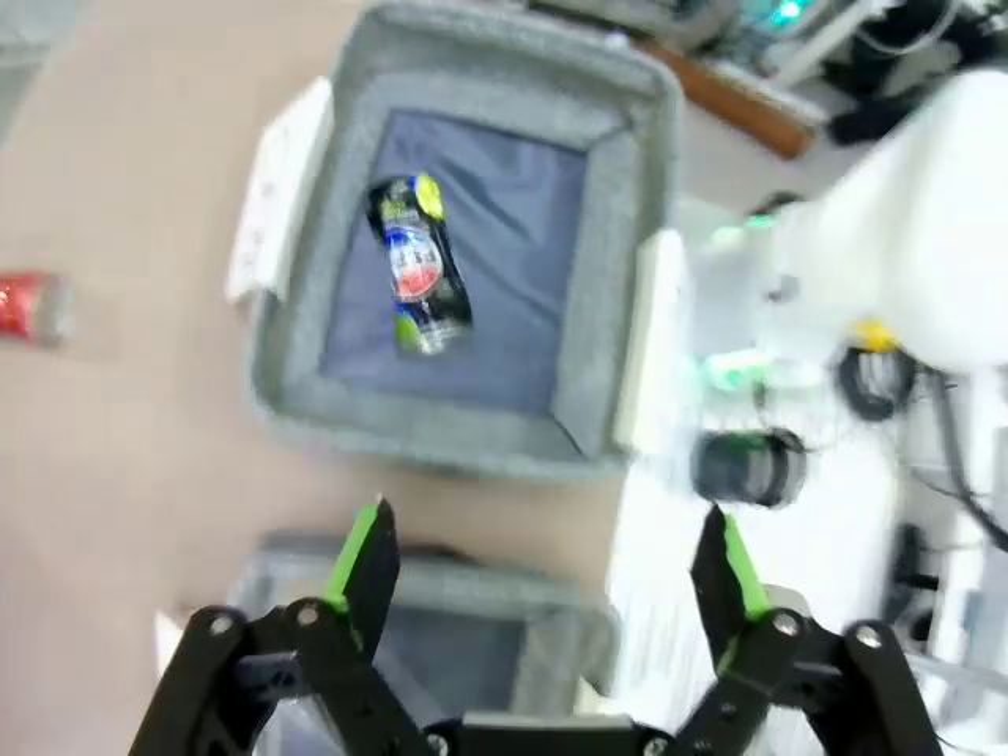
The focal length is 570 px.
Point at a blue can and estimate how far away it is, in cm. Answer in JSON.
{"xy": [419, 262], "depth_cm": 34.0}
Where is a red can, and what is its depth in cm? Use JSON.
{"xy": [27, 307], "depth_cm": 28.6}
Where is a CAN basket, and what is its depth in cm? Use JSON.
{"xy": [627, 268], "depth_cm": 38.0}
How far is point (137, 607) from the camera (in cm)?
32.3
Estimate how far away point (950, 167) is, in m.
0.240
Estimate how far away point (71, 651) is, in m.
0.303
